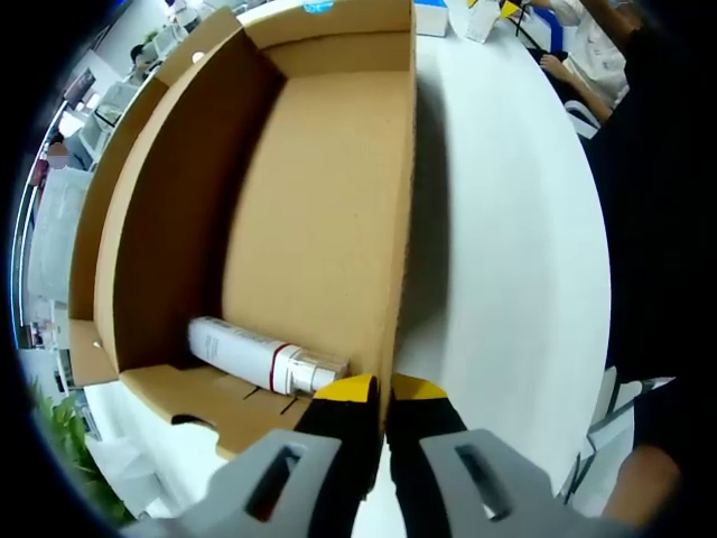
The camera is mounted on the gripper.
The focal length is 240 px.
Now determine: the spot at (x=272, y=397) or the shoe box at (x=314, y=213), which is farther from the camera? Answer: The shoe box at (x=314, y=213)
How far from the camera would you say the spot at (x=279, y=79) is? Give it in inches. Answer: 7.1 in
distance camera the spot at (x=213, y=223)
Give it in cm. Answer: 15.9 cm
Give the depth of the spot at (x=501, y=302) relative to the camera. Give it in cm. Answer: 14.4 cm
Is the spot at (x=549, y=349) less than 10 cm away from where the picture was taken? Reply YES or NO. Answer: NO
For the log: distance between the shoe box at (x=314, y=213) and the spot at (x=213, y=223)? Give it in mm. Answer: 89 mm
